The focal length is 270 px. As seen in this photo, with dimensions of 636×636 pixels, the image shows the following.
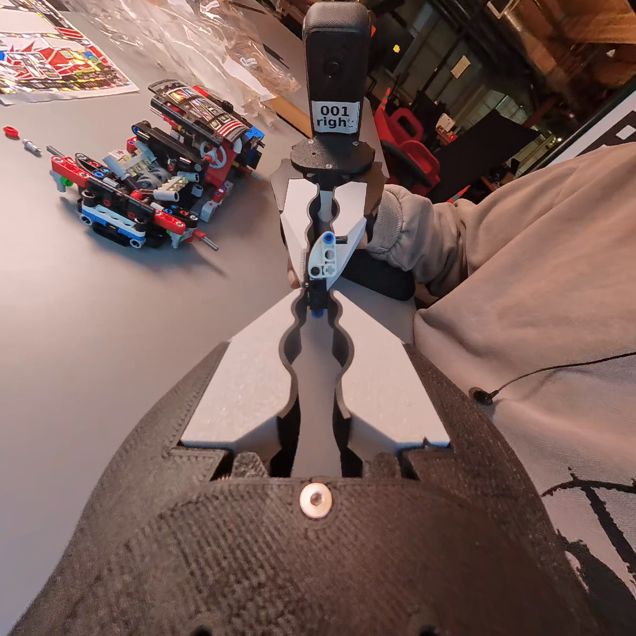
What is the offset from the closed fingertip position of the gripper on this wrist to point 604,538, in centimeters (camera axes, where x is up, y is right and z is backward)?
(-14.5, 16.9, -0.5)

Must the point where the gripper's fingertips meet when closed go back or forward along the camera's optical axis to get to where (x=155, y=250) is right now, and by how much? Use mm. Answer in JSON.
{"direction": "forward", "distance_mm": 60}

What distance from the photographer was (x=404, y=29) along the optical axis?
411.8 centimetres

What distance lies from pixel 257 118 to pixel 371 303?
1.377ft

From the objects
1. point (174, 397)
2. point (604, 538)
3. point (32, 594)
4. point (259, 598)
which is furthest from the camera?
point (604, 538)

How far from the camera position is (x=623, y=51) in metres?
3.727

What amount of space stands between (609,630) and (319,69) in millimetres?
382

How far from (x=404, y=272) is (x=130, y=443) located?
0.375 m

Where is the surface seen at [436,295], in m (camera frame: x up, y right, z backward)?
(0.035, 0.187, -0.422)

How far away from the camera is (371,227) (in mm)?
225

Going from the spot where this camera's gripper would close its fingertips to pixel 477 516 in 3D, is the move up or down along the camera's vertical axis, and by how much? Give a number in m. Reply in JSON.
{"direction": "down", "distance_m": 0.050}

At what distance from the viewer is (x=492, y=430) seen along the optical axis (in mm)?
67

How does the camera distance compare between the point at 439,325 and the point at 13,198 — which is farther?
the point at 439,325

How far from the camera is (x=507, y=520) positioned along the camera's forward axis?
5.1 centimetres

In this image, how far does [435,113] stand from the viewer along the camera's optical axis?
3.999 meters

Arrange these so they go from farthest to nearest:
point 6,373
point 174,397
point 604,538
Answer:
point 604,538
point 6,373
point 174,397

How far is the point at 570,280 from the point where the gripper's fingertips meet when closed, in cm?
24.7

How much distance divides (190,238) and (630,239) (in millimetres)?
376

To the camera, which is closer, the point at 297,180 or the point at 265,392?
the point at 265,392

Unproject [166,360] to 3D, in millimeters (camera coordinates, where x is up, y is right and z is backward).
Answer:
(-27, -97, -171)

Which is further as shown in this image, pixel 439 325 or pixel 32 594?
pixel 439 325

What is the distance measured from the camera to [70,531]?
112 mm

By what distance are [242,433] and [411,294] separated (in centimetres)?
36.8

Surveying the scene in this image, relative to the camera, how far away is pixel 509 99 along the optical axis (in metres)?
4.684

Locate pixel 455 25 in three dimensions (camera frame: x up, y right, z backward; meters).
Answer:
(4.588, 2.150, -4.179)

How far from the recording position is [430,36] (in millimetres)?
4309

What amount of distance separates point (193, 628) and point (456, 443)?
0.059 m
